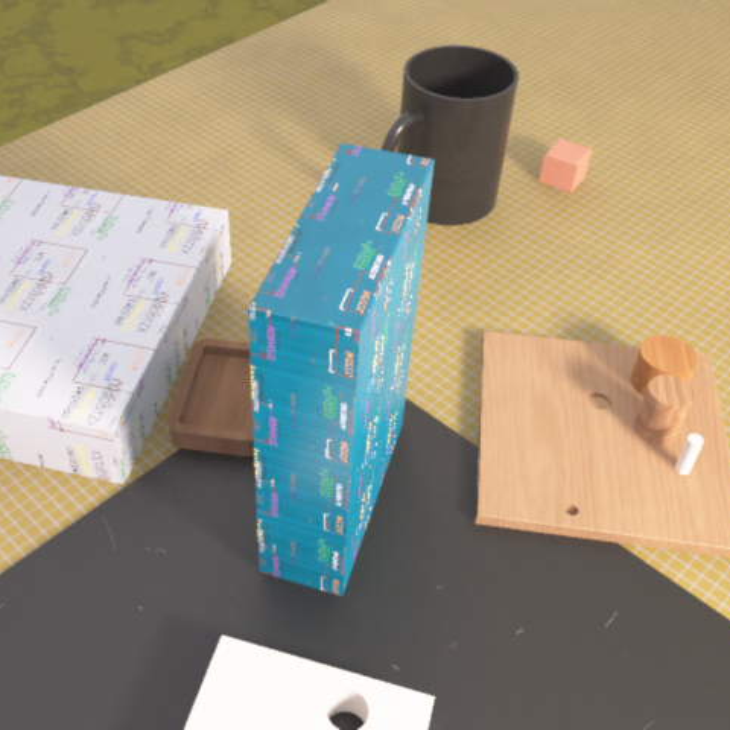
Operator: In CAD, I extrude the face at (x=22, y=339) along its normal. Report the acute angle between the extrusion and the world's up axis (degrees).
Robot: 0
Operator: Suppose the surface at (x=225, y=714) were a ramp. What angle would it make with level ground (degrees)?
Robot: 0
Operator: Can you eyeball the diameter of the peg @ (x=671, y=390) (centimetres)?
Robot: 2.6
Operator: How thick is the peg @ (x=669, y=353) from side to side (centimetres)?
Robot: 3.4
